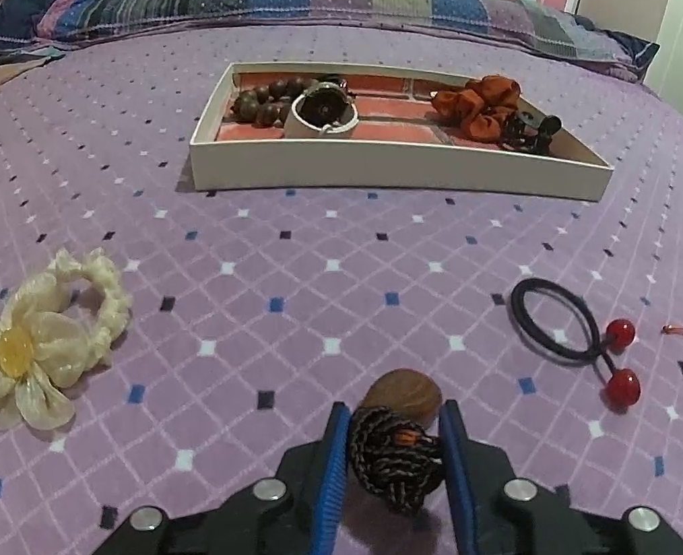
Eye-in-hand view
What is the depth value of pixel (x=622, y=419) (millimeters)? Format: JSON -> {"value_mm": 142}
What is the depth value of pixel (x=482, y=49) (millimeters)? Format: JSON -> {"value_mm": 885}
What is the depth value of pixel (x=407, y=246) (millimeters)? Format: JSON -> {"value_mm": 226}
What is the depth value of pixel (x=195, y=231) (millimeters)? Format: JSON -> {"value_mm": 226}
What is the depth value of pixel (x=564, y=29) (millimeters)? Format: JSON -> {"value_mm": 1045}
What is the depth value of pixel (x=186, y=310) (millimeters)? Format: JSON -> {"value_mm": 181}
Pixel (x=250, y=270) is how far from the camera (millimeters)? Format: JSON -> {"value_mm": 204}
